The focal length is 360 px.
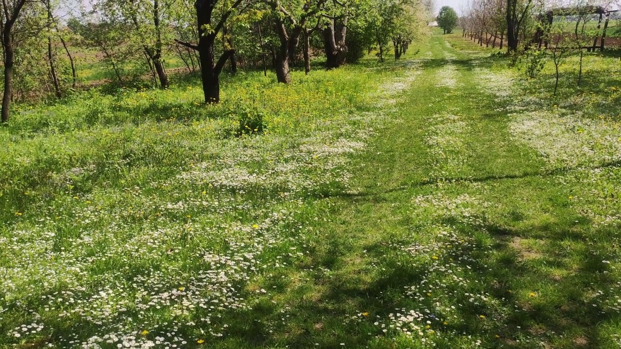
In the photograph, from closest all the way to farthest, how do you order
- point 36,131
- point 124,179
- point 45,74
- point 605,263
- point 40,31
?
point 605,263
point 124,179
point 36,131
point 40,31
point 45,74

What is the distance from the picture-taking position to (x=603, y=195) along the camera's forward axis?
358 inches

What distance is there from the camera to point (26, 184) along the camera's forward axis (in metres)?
9.72

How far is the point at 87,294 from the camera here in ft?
18.6

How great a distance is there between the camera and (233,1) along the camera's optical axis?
2019 cm

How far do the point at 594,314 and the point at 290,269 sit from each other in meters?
4.77

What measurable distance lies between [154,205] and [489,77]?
31110mm

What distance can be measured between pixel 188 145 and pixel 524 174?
37.2 feet

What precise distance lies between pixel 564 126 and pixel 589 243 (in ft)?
33.8

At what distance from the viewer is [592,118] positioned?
1622 cm

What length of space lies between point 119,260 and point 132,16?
29307mm

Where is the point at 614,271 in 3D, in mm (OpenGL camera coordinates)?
(5202, -1665, -6242)

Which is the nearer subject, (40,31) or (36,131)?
(36,131)

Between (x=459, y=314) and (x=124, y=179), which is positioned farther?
(x=124, y=179)

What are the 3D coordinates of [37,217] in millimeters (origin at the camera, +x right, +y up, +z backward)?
(-6102, -958, -8141)

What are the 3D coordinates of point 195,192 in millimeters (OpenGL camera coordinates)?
(-3071, -472, -9719)

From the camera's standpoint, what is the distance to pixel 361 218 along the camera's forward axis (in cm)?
885

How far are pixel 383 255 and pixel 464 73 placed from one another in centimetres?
3342

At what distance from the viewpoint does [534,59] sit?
27.4m

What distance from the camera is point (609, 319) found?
519cm

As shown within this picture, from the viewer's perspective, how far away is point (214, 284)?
616cm

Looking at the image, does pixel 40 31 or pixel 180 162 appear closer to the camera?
pixel 180 162

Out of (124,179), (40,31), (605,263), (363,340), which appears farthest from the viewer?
(40,31)
